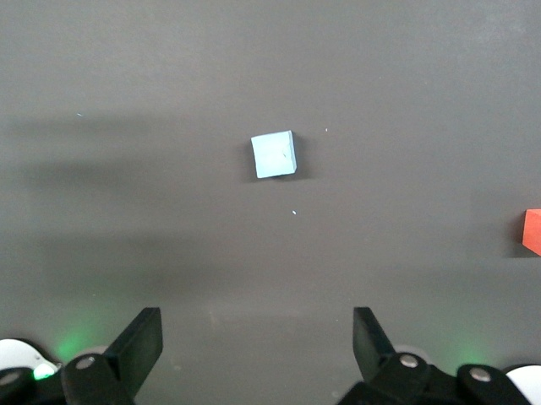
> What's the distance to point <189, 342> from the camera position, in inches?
25.9 inches.
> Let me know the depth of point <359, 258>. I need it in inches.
22.8 inches.
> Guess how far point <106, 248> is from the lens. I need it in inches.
24.6 inches.
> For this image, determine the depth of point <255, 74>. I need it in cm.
52.0 centimetres.
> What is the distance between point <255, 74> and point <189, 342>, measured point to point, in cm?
52.7 centimetres.
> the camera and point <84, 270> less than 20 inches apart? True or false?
False.
